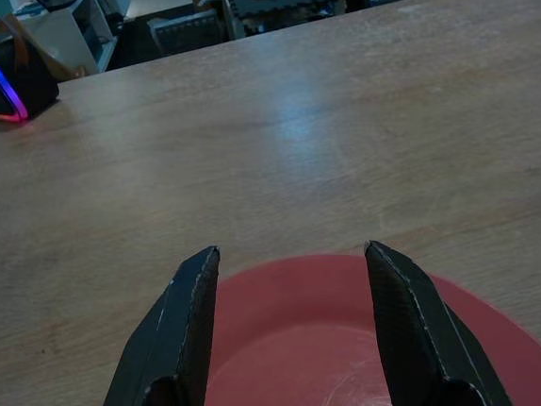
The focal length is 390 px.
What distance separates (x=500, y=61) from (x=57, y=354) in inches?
17.46

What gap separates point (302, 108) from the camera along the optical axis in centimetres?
38.5

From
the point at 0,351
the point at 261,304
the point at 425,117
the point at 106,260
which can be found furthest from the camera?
the point at 425,117

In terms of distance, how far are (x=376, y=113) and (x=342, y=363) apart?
236mm

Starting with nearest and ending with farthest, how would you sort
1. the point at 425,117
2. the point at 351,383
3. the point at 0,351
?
the point at 351,383, the point at 0,351, the point at 425,117

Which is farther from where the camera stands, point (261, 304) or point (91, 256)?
point (91, 256)

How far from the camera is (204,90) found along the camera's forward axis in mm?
455

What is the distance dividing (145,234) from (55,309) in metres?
0.075

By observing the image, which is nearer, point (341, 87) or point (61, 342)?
point (61, 342)

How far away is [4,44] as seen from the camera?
0.444 m

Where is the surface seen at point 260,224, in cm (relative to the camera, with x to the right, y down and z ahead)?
(-0.6, 1.5, 27.3)

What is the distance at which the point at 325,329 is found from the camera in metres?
0.203

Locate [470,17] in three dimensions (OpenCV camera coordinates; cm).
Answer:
(24.1, -22.3, 47.9)

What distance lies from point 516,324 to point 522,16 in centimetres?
42.4

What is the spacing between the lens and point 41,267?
0.279 m

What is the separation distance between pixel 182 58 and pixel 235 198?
1.070ft

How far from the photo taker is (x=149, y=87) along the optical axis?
0.486 m

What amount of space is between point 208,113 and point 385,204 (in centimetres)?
22.4

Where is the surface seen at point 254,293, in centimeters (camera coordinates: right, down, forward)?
(-0.9, 4.9, 21.2)

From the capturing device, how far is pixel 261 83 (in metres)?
0.443

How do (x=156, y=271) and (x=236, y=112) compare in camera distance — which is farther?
(x=236, y=112)

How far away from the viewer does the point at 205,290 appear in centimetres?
8.8

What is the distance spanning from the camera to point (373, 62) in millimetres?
433
